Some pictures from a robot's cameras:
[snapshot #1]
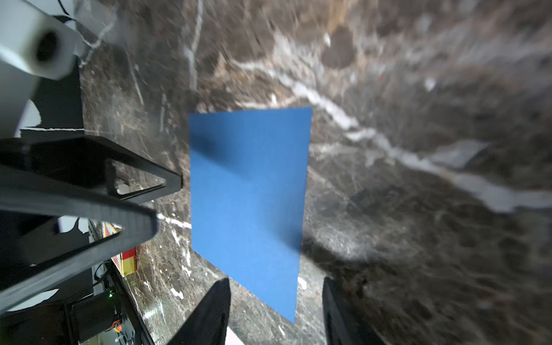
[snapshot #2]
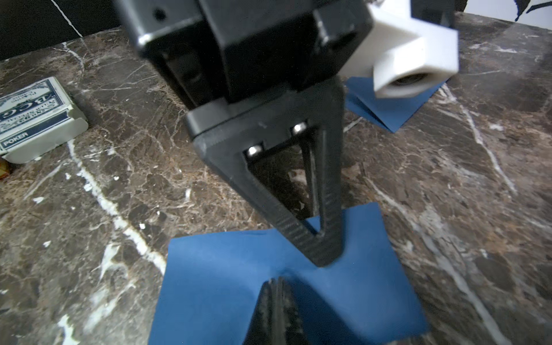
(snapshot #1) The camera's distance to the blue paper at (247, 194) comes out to 133 millimetres.
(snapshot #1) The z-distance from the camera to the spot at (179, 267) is 213 millimetres.
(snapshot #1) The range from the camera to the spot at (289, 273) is 118 millimetres.
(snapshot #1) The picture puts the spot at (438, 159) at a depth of 70 millimetres.
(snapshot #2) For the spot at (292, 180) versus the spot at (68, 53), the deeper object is the spot at (68, 53).
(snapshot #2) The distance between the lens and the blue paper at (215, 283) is 102 millimetres.
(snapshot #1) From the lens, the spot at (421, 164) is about 73 millimetres away.
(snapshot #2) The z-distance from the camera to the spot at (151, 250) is 119 millimetres.
